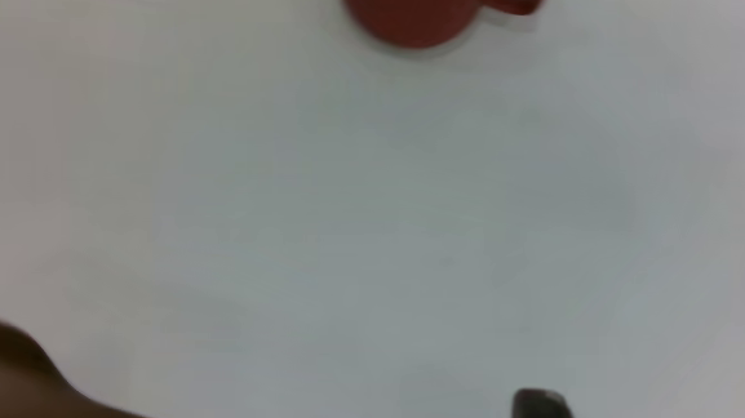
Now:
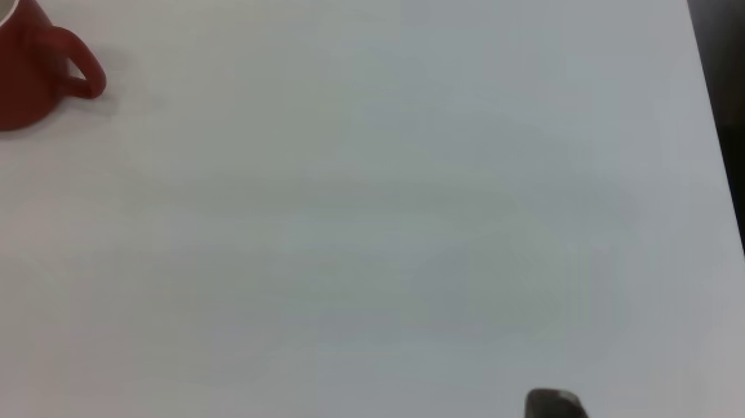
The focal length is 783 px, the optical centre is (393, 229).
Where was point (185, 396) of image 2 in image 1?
[223, 269]
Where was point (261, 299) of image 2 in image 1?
[323, 188]
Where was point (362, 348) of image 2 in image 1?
[414, 270]
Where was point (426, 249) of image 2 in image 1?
[510, 181]
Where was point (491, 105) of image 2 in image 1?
[628, 31]
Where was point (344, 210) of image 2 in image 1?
[434, 112]
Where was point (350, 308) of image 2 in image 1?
[413, 224]
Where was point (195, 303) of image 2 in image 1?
[254, 173]
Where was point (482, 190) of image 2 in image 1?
[589, 130]
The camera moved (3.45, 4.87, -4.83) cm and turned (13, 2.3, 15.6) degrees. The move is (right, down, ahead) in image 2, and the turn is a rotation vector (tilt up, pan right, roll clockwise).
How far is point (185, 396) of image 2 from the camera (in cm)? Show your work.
Match in image 1: (223, 269)
Lens distortion: small
Corrected for the turn = (223, 269) rotated by (-13, -2.3, -15.6) degrees = (225, 504)
Disparity in y = 504 − 396 = 108 px
Pixels from centre = 504 − 229 = 275 px
Depth = (focal length × move down − pixels from centre × move ahead) / disparity = (783 × 4.87 − 275 × (-4.83)) / 108 = (3813.21 − (-1328.25)) / 108 = 5141.46 / 108 = 47.6 cm
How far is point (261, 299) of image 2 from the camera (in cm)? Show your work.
Match in image 1: (323, 188)
Lens distortion: small
Corrected for the turn = (323, 188) rotated by (-13, -2.3, -15.6) degrees = (306, 390)
Disparity in y = 390 − 299 = 91 px
Pixels from centre = 390 − 229 = 161 px
Depth = (focal length × move down − pixels from centre × move ahead) / disparity = (783 × 4.87 − 161 × (-4.83)) / 91 = (3813.21 − (-777.63)) / 91 = 4590.84 / 91 = 50.4 cm
